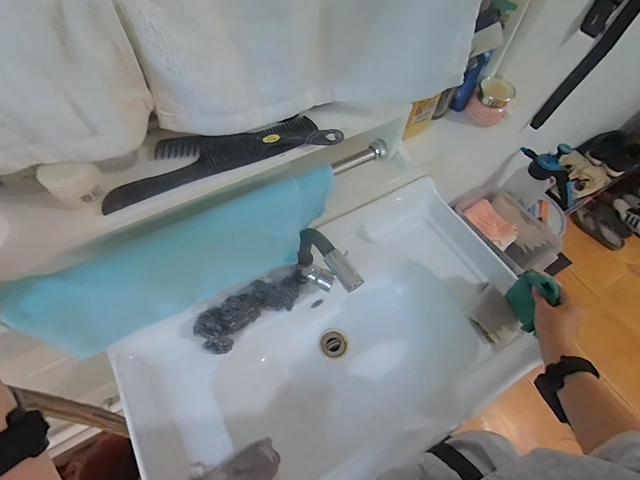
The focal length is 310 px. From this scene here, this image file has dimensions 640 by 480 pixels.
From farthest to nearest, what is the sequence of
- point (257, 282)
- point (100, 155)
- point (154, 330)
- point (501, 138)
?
point (501, 138) > point (257, 282) > point (154, 330) > point (100, 155)

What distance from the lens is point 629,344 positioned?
1.25 meters

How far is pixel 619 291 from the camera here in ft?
4.32

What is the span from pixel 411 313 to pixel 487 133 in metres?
0.71

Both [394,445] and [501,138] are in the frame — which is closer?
[394,445]

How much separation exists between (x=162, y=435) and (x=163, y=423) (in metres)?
0.02

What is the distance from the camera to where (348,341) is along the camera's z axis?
0.76 m

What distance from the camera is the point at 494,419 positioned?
114.9 cm

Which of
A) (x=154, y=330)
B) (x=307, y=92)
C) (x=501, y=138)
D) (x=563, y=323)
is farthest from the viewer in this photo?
(x=501, y=138)

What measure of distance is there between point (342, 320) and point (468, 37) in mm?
630

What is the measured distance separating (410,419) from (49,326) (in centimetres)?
55.3

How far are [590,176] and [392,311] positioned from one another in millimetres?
1087

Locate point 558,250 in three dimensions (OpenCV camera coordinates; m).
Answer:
(0.804, 0.036, 1.046)

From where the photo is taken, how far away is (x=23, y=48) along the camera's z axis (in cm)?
19.8

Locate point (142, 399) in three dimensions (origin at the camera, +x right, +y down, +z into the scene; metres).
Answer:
(-0.313, 0.282, 0.548)

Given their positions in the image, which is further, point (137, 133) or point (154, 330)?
point (154, 330)

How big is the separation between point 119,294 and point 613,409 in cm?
63.0

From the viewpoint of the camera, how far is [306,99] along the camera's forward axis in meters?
0.34

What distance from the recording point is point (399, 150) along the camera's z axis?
435 millimetres

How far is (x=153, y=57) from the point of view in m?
0.23

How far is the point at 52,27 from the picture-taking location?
195 millimetres

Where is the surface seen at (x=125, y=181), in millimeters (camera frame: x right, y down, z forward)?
(-181, -54, 290)

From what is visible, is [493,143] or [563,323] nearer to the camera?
[563,323]
